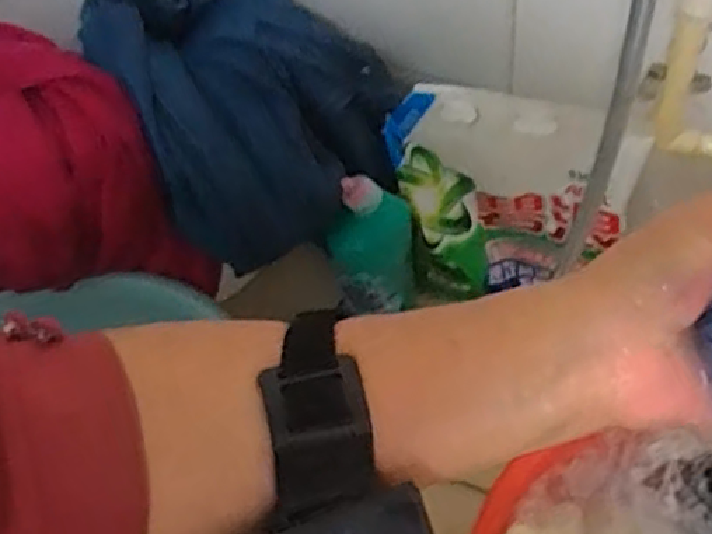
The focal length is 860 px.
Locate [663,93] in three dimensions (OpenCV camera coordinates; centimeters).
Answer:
(25.6, -14.4, 68.5)

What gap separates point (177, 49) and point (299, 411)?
1.647 feet

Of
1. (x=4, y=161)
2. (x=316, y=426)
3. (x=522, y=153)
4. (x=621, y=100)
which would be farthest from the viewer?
(x=522, y=153)

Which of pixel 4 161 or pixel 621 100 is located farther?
pixel 4 161

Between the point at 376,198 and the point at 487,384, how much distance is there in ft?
1.347

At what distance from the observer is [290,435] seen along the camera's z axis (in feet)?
1.009

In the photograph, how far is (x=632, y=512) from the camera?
71.5cm

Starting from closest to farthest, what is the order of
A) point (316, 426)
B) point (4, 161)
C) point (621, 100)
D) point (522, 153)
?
point (316, 426)
point (621, 100)
point (4, 161)
point (522, 153)

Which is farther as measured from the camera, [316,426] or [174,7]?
[174,7]

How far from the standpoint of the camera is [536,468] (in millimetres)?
722

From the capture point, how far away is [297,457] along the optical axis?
310 millimetres

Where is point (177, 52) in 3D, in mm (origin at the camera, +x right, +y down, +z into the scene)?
(-151, -183, 731)

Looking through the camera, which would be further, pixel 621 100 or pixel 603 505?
pixel 603 505

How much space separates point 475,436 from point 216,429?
3.81 inches

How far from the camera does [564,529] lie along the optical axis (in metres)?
0.708

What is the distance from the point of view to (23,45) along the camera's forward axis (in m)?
0.707

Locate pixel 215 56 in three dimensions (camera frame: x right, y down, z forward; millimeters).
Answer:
(-118, -179, 727)

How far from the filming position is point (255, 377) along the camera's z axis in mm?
321

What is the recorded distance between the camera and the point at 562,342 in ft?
1.080

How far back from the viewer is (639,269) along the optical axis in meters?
0.325

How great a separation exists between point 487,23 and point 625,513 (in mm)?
450

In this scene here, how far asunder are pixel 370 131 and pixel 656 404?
523mm

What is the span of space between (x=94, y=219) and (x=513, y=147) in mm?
358
